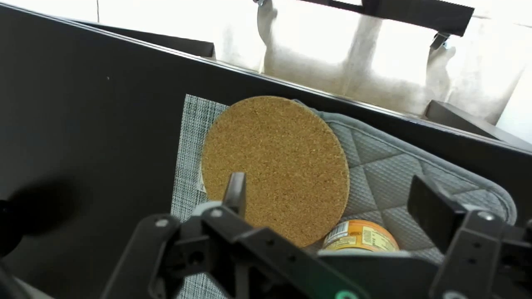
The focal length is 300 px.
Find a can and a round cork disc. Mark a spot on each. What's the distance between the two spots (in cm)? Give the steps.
Can: at (357, 234), depth ≈ 30.0 cm
Round cork disc: at (270, 141), depth ≈ 32.9 cm
Difference in the image plane ≈ 12.5 cm
Depth difference = 32.9 - 30.0 = 2.9 cm
Straight-line distance = sqrt(difference in the image plane^2 + depth difference^2) = sqrt(12.5^2 + 2.9^2) = 12.8 cm
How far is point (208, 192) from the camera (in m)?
0.386
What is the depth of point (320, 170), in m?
0.316
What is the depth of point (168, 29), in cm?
125.2
